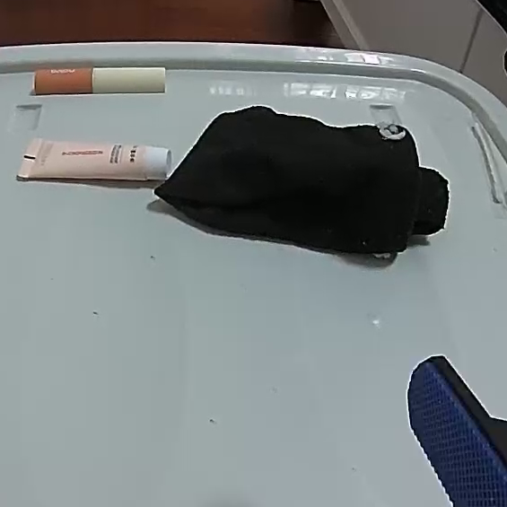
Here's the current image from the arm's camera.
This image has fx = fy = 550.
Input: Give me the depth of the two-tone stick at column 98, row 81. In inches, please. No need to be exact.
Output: 13 in
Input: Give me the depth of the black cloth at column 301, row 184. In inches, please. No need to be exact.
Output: 10 in
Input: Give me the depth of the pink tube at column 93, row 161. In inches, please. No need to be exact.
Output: 11 in
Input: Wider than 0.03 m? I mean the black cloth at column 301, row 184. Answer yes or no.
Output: yes
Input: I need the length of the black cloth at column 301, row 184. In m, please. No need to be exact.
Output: 0.13 m
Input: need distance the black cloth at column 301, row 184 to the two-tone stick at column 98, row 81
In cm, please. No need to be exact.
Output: 16 cm
